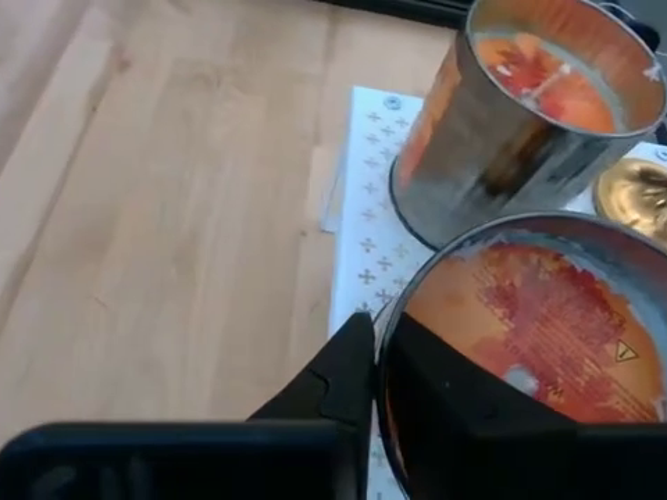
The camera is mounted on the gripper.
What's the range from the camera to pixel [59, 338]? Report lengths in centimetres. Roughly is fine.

30 centimetres.

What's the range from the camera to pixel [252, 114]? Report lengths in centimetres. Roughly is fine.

42 centimetres.

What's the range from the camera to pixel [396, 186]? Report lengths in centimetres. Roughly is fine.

22 centimetres.

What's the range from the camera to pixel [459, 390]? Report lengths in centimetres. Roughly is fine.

7 centimetres.

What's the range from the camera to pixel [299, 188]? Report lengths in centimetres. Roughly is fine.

39 centimetres.

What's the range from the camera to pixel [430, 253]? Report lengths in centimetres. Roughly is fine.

21 centimetres.

